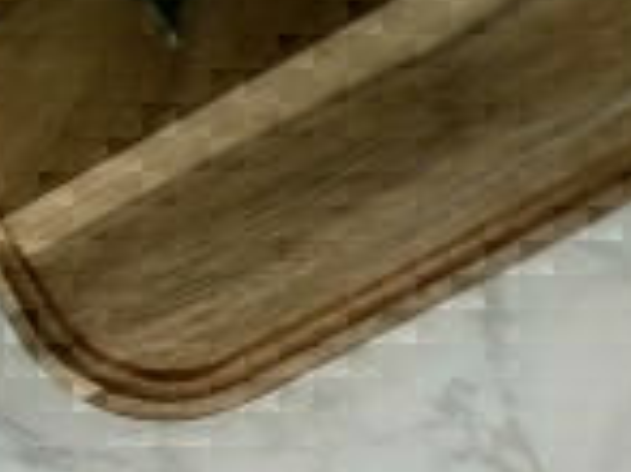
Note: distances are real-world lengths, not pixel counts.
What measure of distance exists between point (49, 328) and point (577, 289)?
17.0cm

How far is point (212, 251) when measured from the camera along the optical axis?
0.420 meters

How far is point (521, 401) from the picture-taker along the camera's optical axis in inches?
16.98

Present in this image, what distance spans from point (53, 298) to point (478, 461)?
14.7 cm

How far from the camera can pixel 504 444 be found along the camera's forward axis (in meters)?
0.431

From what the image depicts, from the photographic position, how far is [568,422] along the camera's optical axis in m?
0.431

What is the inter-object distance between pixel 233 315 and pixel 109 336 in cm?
4.0

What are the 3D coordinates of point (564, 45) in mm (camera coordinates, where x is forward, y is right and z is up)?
(416, 76, 59)

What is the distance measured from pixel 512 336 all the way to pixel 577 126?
0.070 meters

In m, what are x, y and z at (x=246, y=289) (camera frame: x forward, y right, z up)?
(0.420, -0.022, -0.017)

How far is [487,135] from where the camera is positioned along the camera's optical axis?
0.418 m

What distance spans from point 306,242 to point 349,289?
20 millimetres

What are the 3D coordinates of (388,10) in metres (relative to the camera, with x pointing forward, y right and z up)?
(0.417, 0.022, 0.070)

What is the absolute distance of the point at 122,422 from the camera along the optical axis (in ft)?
1.423

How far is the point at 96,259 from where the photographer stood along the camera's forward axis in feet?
1.375

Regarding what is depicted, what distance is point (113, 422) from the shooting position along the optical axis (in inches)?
17.08

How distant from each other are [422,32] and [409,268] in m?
0.074

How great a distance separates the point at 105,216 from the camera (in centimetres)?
41.9
